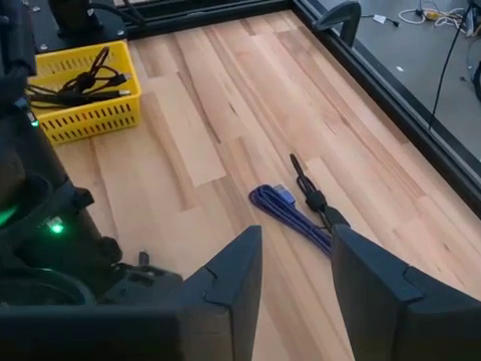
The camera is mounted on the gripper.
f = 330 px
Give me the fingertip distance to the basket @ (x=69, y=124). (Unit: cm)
37.0cm
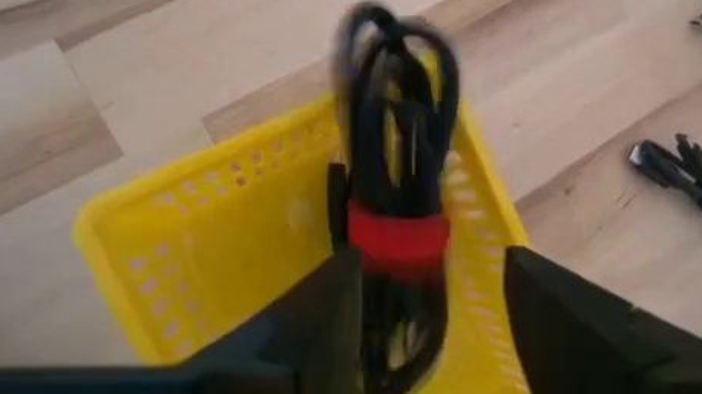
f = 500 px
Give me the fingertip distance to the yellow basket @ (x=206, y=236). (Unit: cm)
10.6cm
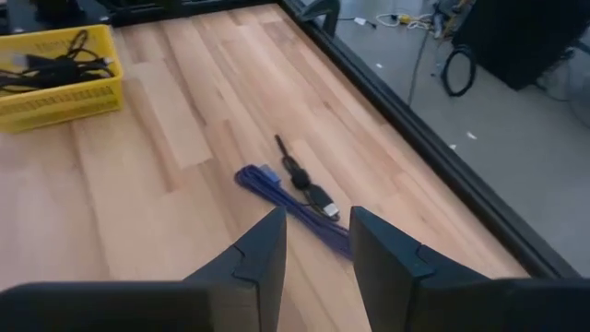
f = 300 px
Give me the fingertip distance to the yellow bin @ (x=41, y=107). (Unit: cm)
37.4cm
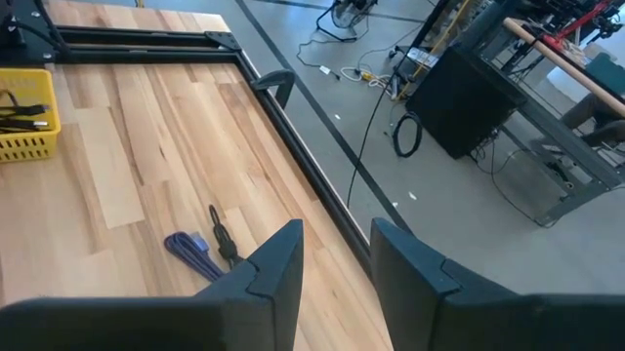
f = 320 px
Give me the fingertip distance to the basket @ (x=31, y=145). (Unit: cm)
42.1cm
